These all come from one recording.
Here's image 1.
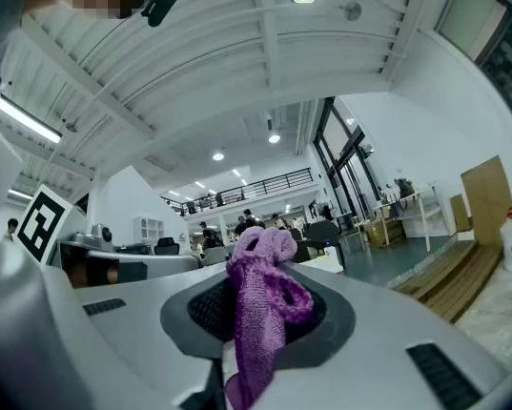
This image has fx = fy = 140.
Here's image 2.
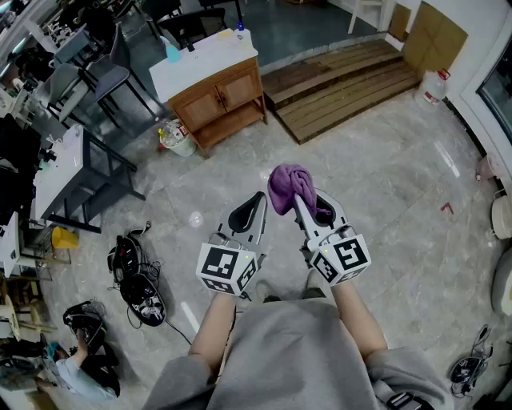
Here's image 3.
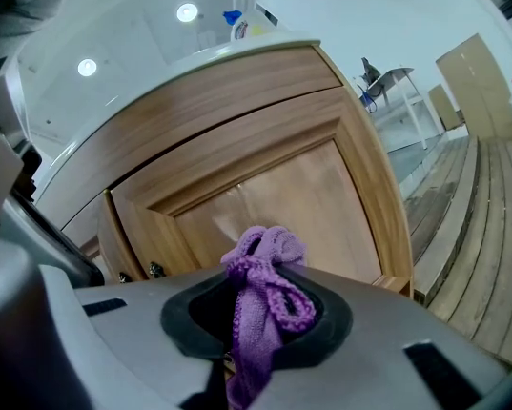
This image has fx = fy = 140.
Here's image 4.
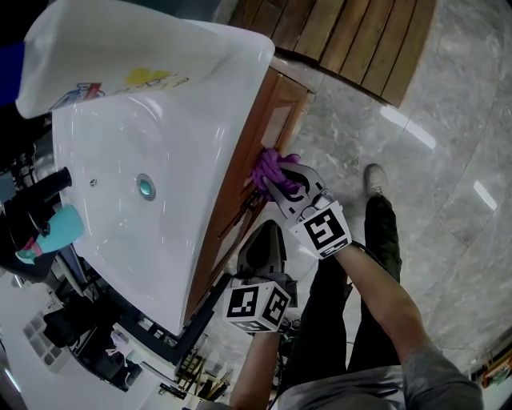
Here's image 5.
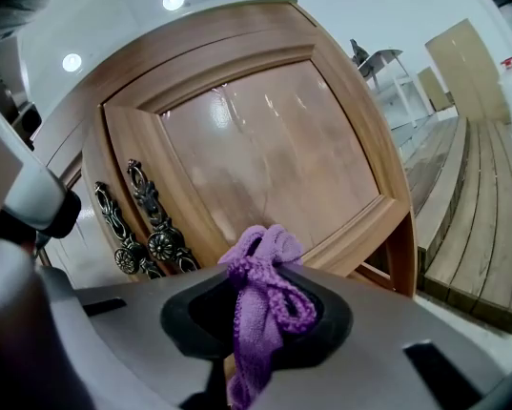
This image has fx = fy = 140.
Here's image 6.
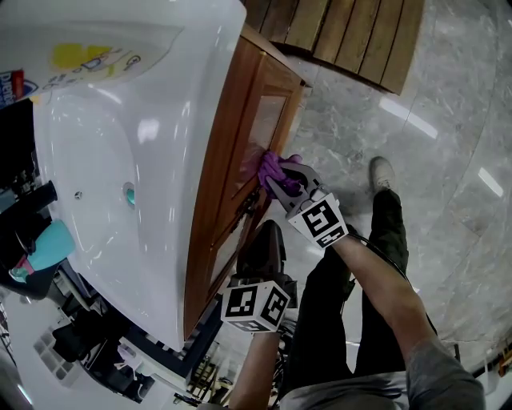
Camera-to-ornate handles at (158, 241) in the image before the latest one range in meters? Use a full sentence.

Looking through the camera, the ornate handles at (158, 241) in the image before the latest one is about 0.1 metres away.

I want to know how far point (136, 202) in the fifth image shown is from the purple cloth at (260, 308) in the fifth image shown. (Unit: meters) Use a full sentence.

The distance from point (136, 202) in the fifth image shown to the purple cloth at (260, 308) in the fifth image shown is 0.1 metres.

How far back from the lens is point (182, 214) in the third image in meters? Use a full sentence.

Along the camera's viewing axis, point (182, 214) in the third image is 0.1 metres out.

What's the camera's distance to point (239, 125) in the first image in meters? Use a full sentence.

Point (239, 125) in the first image lies at roughly 4.8 metres from the camera.

